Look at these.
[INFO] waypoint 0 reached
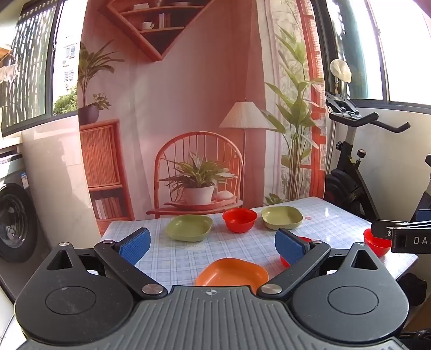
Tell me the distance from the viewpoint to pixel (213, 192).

Approximately 93.7 centimeters

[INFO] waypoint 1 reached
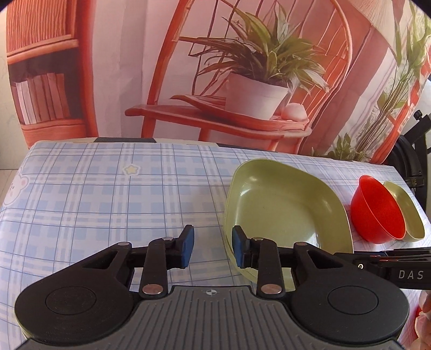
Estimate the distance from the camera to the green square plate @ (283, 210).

Approximately 20.0 centimeters

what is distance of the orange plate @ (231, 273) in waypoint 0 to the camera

Approximately 44.2 centimeters

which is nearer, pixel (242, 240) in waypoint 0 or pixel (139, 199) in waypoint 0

Pixel (242, 240) in waypoint 0

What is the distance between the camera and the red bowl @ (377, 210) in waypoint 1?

Approximately 24.8 centimeters

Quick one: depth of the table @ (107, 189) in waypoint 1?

Approximately 18.7 centimeters

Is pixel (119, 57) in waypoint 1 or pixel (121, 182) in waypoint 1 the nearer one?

Pixel (121, 182) in waypoint 1

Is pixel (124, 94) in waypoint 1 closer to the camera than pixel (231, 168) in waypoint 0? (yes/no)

Yes

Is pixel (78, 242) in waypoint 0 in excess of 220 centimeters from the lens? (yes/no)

No

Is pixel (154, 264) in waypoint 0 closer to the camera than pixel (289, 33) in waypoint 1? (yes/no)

No

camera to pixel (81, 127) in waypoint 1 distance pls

Approximately 33.3 centimeters

